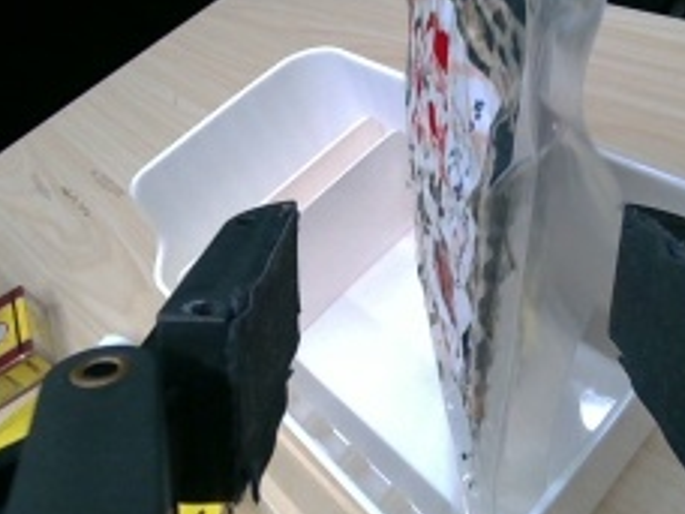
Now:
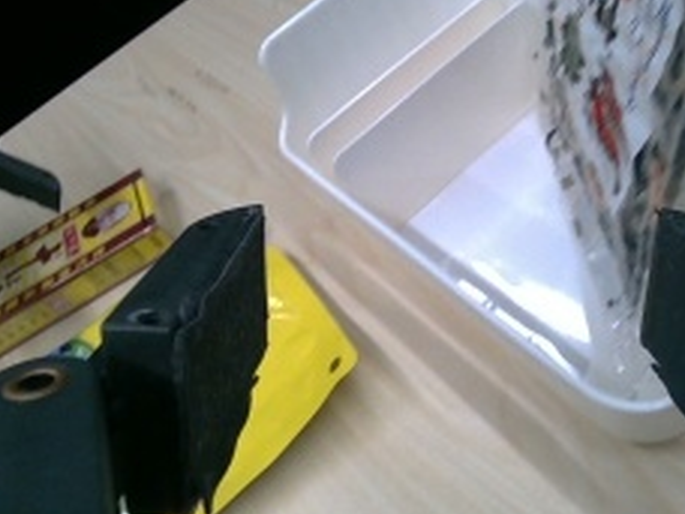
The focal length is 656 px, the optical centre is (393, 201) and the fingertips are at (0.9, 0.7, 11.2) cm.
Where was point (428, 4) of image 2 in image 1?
[310, 127]
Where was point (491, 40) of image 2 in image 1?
[372, 163]
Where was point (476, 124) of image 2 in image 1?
[354, 248]
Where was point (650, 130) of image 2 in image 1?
[470, 317]
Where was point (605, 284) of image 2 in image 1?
[459, 435]
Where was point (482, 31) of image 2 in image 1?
[365, 152]
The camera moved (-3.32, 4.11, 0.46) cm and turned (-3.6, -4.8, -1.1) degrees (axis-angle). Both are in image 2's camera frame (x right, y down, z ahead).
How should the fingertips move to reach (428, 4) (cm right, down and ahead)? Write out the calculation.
Same point in image 1: (310, 127)
Lens distortion: small
With the camera's turn undone = (310, 127) rotated by (3.6, 4.8, 1.1) degrees = (367, 84)
Shift in y = 84 - 4 = 80 px
Pixels from centre = 84 - 201 = -117 px
Depth = (focal length · move down - pixels from centre · move ahead) / shift = (656 · 4.11 - (-117) · 0.46) / 80 = (2696.16 - (-53.82)) / 80 = 2749.98 / 80 = 34.4 cm
Right of the camera = (x - centre x) · depth / focal length = (428 - 393) · 34.4 / 656 = 1.8 cm
Down from the camera = (y - centre y) · depth / focal length = (4 - 201) · 34.4 / 656 = -10.3 cm
From the fingertips = (right, down, depth) - fingertips = (1.8, -10.3, 34.4) - (0.9, 0.7, 11.2) = (0.9, -11.0, 23.2) cm
Between the fingers? no
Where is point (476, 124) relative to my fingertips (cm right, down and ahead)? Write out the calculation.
Same point in image 1: (354, 248)
Lens distortion: small
With the camera's turn undone = (354, 248) rotated by (3.6, 4.8, 1.1) degrees = (409, 206)
Shift in y = 206 - 124 = 82 px
Pixels from centre = 206 - 201 = 5 px
Depth = (focal length · move down - pixels from centre · move ahead) / shift = (656 · 4.11 - 5 · 0.46) / 82 = (2696.16 - 2.3) / 82 = 2693.86 / 82 = 32.9 cm
Right of the camera = (x - centre x) · depth / focal length = (476 - 393) · 32.9 / 656 = 4.2 cm
Down from the camera = (y - centre y) · depth / focal length = (124 - 201) · 32.9 / 656 = -3.9 cm
From the fingertips = (right, down, depth) - fingertips = (4.2, -3.9, 32.9) - (0.9, 0.7, 11.2) = (3.3, -4.6, 21.7) cm
Between the fingers? no
